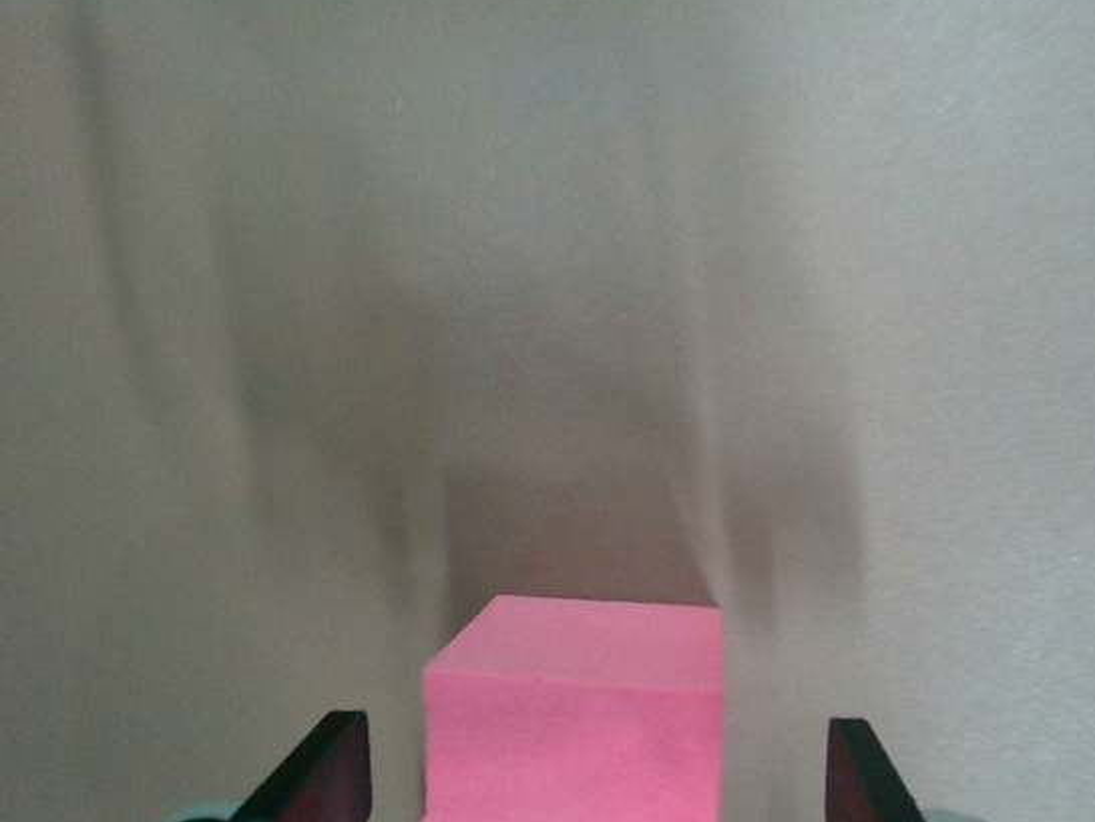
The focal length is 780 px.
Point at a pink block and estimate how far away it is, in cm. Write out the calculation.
Position in the image: (573, 710)
Opposite edges: (428, 764), (717, 778)
Size in pixels = sqrt((717 - 428)**2 + (778 - 764)**2) = 289 px
Real size ~ 5.5 cm
Distance from the camera = focal length * real size / size in pixels = 780 * 5.5 / 289 = 14.8 cm
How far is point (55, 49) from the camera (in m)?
0.225
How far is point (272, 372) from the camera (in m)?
0.221
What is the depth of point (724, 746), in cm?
20.5
